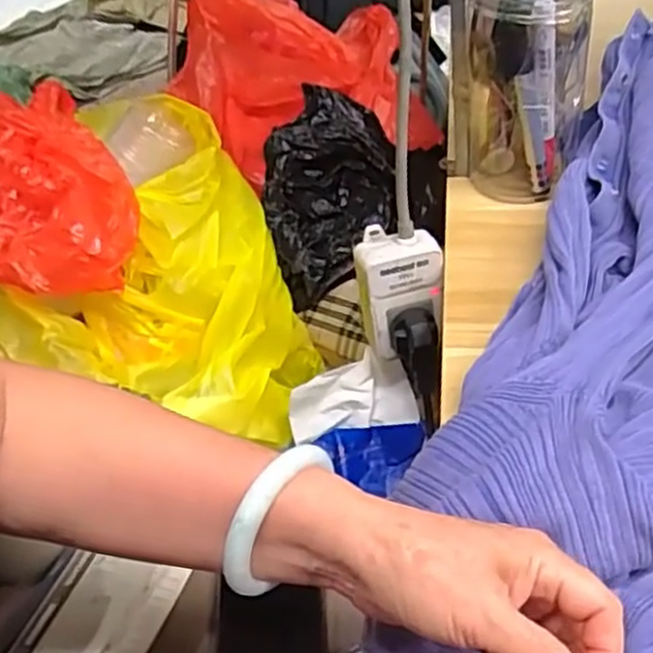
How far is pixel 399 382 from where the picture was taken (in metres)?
0.594

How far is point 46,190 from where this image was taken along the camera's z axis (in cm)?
54.5

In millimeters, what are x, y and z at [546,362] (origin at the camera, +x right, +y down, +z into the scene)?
(121, 20, 390)

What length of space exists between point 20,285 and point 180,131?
239 mm

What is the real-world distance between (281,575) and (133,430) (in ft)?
0.301

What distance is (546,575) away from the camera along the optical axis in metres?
0.288

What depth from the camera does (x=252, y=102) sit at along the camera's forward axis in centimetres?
79.7

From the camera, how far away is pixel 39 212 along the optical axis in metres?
0.569

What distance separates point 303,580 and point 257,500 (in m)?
0.045

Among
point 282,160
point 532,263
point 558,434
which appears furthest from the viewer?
point 282,160

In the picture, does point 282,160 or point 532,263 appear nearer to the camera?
point 532,263

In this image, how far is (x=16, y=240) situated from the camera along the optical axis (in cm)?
56.1

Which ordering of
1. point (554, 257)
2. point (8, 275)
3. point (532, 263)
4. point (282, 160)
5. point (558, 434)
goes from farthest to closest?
point (282, 160) → point (8, 275) → point (532, 263) → point (554, 257) → point (558, 434)

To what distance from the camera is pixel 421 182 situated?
2.154 ft

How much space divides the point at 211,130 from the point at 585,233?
374mm

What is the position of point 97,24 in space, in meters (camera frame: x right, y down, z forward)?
(-0.725, -0.977, 2.556)

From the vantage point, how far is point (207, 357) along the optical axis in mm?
571

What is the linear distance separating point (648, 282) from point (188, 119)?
0.468 metres

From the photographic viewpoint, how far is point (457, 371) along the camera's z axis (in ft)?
1.492

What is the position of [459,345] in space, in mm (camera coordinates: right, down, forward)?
(88, 12, 470)

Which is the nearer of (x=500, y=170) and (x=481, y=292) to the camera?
(x=481, y=292)

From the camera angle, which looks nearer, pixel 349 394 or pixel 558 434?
pixel 558 434

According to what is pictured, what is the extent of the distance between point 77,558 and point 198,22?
519 mm
